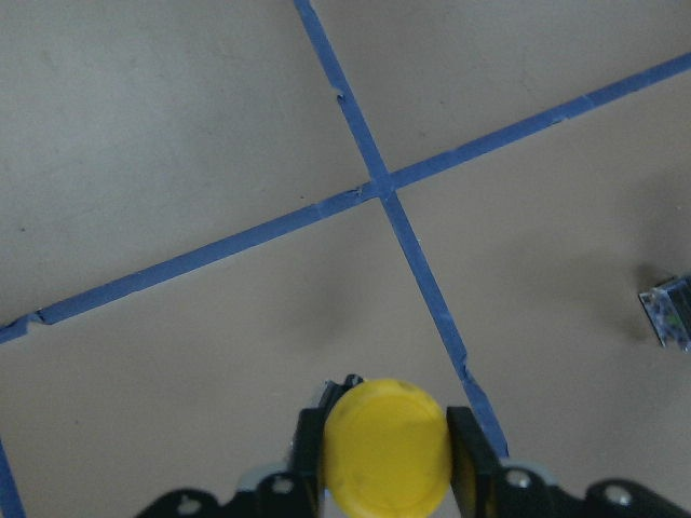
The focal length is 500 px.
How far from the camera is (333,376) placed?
10.65 inches

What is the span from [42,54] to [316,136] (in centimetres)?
16.5

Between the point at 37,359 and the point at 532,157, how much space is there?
0.973ft

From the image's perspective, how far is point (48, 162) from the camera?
0.915ft

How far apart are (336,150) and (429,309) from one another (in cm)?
10.5

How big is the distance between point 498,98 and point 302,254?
0.488 ft

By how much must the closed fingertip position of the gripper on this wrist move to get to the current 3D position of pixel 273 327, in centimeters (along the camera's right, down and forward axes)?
(-5.2, -2.0, 11.3)

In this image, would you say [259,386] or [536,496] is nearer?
[536,496]

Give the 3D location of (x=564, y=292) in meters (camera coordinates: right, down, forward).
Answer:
(0.122, 0.019, 0.284)

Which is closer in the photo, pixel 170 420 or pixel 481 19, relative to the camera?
pixel 170 420

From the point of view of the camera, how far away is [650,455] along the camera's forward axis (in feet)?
0.90

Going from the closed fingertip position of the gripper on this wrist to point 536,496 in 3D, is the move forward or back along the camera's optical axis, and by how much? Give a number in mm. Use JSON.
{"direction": "back", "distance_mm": 54}

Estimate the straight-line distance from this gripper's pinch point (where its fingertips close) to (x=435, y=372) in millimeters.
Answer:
120

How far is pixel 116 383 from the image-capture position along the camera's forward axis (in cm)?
26.4

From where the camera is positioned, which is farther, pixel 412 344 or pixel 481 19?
pixel 481 19

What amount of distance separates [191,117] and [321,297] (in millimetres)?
127

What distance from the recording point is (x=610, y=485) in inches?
4.21

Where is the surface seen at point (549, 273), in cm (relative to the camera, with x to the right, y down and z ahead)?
(11.4, 0.8, 28.6)

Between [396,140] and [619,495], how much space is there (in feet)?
0.74

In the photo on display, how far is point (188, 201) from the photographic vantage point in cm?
28.0

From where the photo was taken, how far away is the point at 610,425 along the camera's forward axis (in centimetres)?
27.5

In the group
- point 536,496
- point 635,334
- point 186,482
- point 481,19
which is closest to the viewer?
point 536,496

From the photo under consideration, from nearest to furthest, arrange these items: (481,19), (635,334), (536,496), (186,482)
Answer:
(536,496)
(186,482)
(635,334)
(481,19)

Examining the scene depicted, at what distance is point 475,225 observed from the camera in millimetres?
287

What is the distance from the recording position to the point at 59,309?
268 millimetres

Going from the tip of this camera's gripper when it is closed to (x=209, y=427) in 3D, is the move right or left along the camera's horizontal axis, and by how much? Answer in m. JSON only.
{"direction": "left", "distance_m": 0.084}

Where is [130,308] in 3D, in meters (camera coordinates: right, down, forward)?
(-0.117, 0.026, 0.270)
